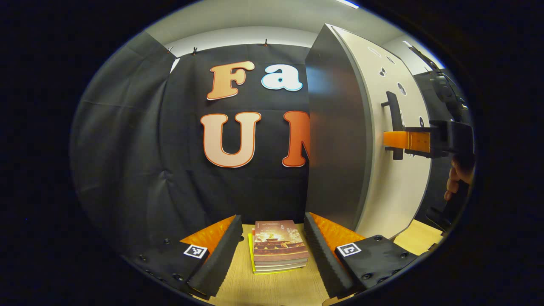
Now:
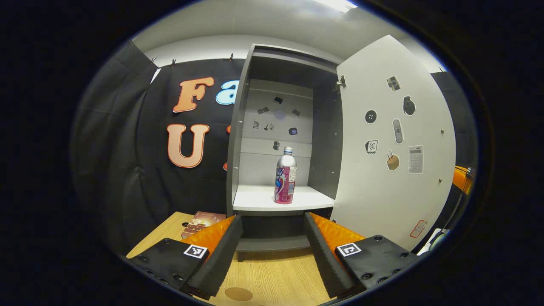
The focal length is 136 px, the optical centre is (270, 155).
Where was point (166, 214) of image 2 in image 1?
[203, 225]
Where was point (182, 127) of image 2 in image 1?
[223, 117]
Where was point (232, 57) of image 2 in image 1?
[267, 42]
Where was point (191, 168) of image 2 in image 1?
[239, 168]
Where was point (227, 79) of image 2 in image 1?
[269, 63]
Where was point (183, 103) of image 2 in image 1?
[220, 89]
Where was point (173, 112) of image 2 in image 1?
[207, 101]
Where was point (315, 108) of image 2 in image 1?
hidden
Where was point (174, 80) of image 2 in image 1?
[201, 67]
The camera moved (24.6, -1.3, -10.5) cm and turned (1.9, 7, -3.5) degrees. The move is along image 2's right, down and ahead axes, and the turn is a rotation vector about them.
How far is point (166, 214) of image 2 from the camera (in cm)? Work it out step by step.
In image 1: (203, 225)
Lens distortion: too large to triangulate
Estimated depth ≈ 70.7 cm
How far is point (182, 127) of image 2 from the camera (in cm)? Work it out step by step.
In image 1: (223, 117)
Lens distortion: too large to triangulate
Estimated depth ≈ 70.0 cm
